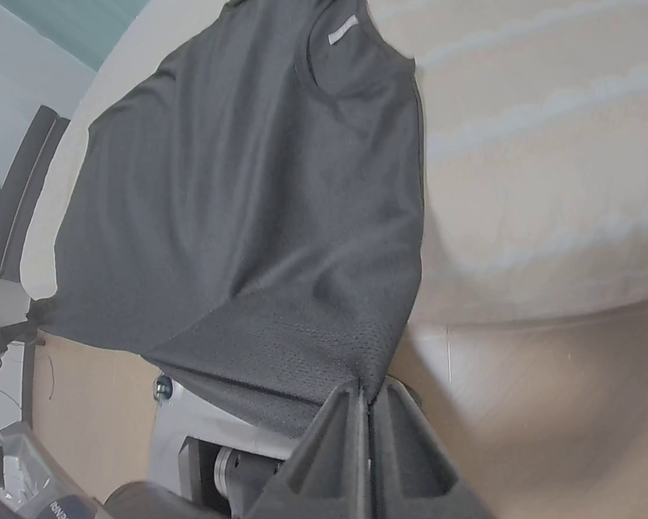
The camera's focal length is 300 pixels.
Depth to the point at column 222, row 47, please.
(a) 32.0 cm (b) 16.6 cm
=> (a)
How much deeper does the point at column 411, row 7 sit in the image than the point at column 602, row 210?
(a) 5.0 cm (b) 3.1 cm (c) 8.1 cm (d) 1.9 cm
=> (c)
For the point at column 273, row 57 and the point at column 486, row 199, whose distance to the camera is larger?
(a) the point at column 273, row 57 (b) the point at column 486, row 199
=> (a)
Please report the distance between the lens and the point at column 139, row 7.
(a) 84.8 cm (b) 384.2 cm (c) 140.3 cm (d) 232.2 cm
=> (c)
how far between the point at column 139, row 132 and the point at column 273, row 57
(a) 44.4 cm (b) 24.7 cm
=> (b)
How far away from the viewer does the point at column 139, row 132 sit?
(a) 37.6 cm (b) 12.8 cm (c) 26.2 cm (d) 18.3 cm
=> (a)
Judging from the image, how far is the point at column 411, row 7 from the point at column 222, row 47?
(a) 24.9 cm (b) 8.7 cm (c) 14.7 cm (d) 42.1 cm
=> (a)
